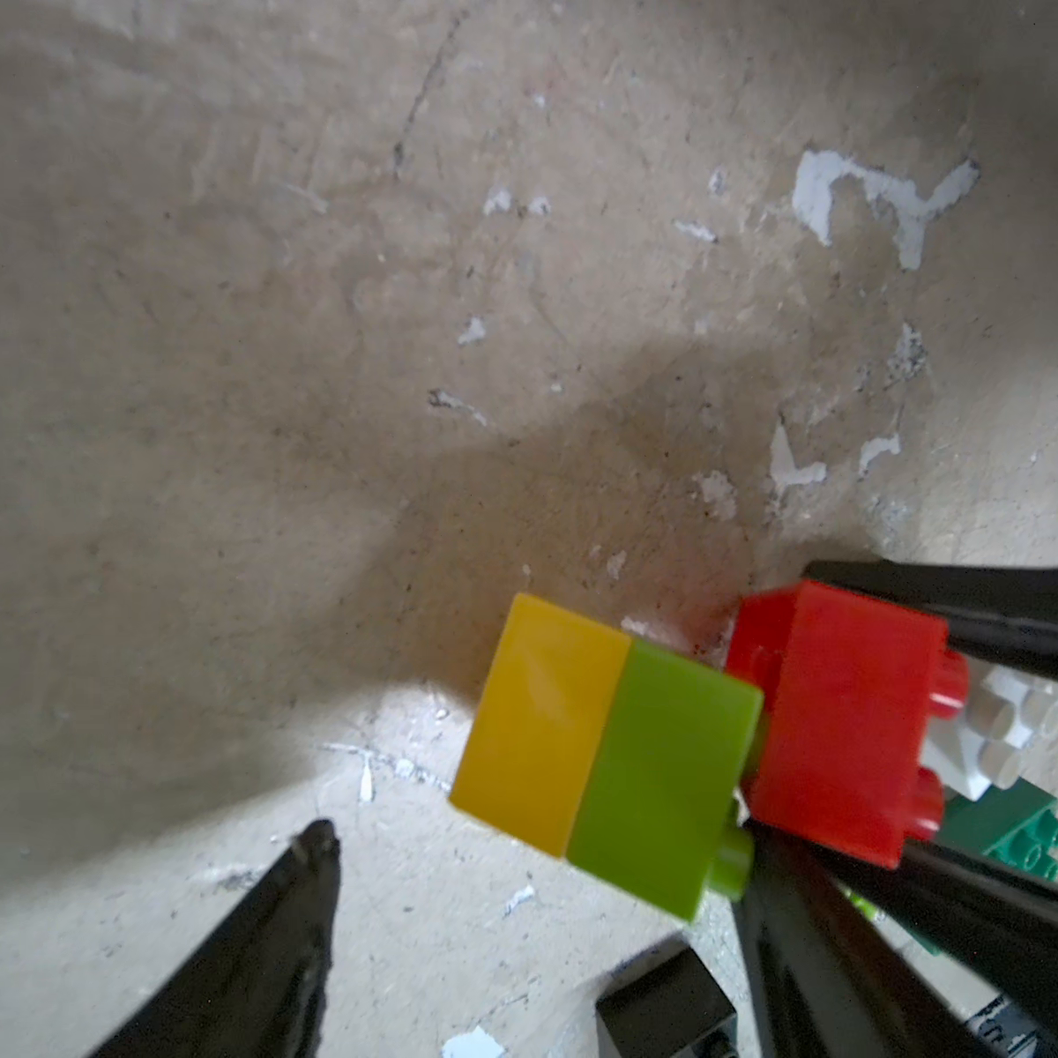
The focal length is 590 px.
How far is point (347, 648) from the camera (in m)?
0.106
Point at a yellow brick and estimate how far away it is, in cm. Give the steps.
Position in the image: (558, 663)
Endpoints: (480, 705), (597, 743)
Apparent size = √((597 - 480)² + (743 - 705)²) = 123 px
True size ≈ 1.8 cm
Distance from the camera = focal length × true size / apparent size = 590 × 1.8 / 123 = 8.6 cm
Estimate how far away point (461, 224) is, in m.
0.097
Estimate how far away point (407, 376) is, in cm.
9.9
